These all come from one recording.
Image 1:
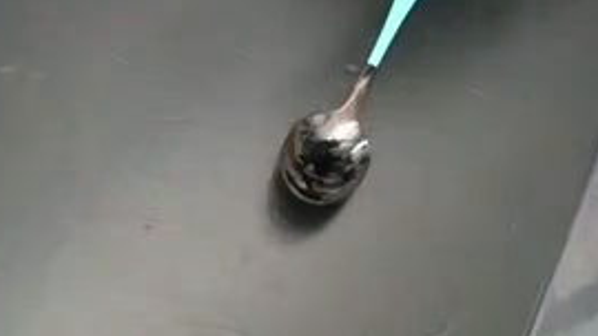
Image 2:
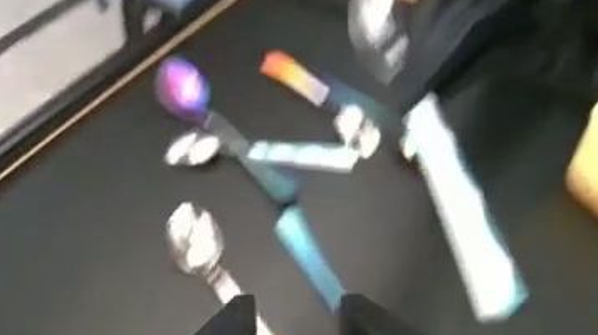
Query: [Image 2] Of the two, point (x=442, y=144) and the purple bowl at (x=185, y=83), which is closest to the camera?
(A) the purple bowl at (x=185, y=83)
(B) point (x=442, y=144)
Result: (B) point (x=442, y=144)
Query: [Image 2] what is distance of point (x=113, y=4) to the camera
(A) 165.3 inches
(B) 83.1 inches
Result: (B) 83.1 inches
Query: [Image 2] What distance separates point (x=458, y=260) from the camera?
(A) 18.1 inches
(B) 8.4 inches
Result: (A) 18.1 inches
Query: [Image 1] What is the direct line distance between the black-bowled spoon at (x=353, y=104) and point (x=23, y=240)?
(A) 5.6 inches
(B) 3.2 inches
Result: (A) 5.6 inches
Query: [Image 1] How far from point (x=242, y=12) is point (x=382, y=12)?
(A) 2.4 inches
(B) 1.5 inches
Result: (A) 2.4 inches
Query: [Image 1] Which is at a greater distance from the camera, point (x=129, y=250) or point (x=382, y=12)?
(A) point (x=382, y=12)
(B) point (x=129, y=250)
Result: (A) point (x=382, y=12)
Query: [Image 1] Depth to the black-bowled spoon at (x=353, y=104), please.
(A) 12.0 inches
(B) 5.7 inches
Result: (A) 12.0 inches
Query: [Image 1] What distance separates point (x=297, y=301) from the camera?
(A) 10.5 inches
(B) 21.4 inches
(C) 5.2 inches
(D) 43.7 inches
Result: (A) 10.5 inches
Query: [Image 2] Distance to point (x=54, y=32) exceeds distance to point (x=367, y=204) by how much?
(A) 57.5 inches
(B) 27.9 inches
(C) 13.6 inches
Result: (A) 57.5 inches
